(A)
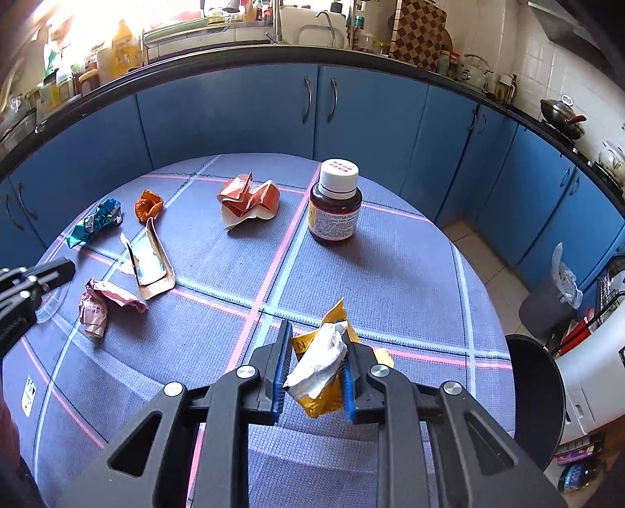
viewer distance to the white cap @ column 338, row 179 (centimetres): 17.0
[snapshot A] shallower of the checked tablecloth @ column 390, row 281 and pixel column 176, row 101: checked tablecloth @ column 390, row 281
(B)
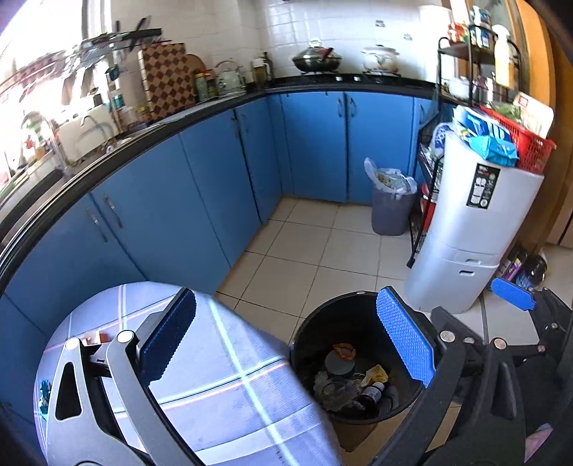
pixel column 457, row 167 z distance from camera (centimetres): 45.2
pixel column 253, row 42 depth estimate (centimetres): 120.8
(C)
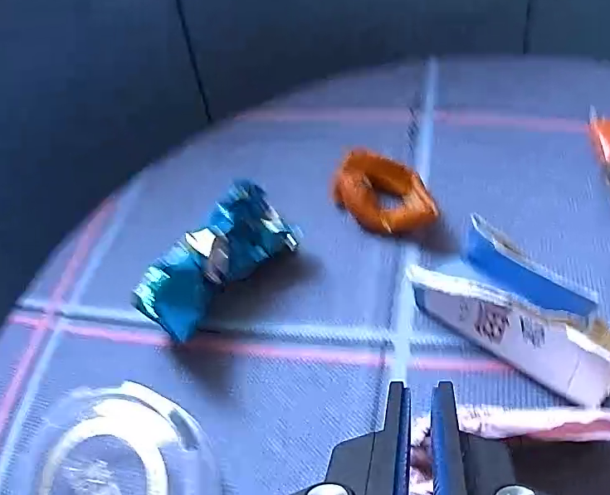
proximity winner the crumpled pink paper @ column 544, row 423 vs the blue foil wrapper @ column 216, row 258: crumpled pink paper
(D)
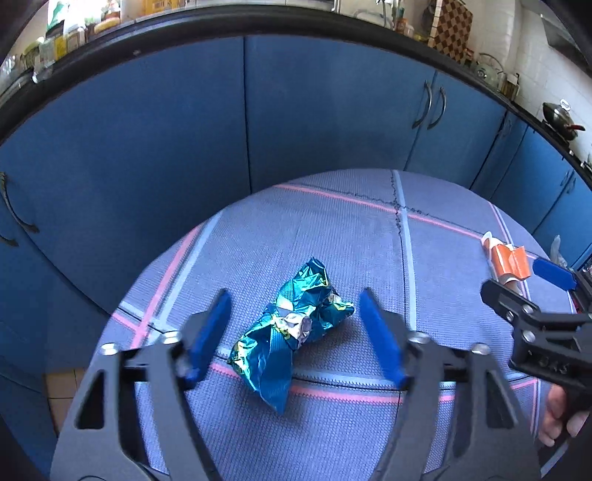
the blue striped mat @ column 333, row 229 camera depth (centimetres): 18.0
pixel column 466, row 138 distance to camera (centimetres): 52.5
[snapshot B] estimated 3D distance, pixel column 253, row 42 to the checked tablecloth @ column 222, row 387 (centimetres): 189.9
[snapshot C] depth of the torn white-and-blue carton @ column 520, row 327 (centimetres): 15.8
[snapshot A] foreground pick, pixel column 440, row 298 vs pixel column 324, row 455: pixel column 324, row 455
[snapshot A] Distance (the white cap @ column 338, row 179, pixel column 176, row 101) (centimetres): 38.5
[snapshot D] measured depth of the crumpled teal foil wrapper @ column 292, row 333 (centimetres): 9.9
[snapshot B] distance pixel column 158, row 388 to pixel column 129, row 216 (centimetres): 50.5
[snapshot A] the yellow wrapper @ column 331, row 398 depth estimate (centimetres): 8.9
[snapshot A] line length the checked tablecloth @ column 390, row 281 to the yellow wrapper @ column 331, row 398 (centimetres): 12.5
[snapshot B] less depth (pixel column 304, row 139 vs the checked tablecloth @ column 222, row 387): checked tablecloth @ column 222, row 387
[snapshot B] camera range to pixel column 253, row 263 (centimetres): 115.0
